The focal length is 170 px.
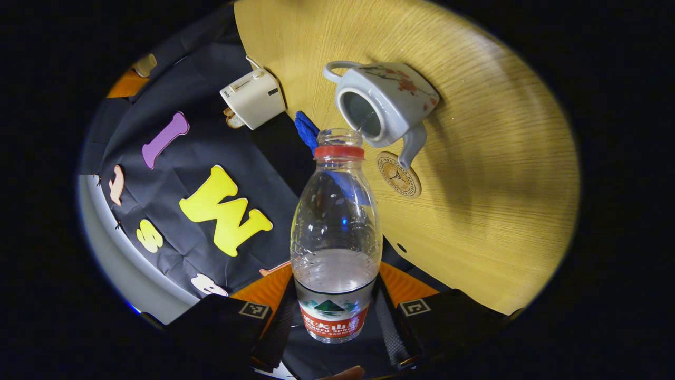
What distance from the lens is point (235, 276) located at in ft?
1.927

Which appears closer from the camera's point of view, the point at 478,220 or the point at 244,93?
the point at 478,220

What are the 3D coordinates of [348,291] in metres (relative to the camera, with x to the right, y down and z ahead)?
(0.008, 0.066, 0.084)

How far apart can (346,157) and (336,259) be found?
6.4 centimetres

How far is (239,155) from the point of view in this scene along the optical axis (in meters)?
0.506

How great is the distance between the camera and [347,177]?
0.302 feet

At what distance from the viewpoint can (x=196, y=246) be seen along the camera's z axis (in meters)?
0.514

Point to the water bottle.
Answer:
(336, 237)

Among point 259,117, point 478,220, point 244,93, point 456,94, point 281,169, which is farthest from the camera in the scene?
point 281,169

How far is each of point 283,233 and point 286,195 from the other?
164 millimetres

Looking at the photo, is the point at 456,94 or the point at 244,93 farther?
the point at 244,93

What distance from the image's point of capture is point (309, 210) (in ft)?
0.297

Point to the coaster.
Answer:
[399,174]

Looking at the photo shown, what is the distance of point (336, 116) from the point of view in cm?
29.5

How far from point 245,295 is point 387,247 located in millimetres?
735

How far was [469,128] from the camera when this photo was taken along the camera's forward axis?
9.7cm

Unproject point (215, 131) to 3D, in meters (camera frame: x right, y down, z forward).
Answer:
(-0.444, -0.261, 0.471)

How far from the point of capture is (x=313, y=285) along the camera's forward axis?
3.35 inches

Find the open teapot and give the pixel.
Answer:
(382,103)

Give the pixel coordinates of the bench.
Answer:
(490, 174)

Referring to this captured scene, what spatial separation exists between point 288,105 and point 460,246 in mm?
607
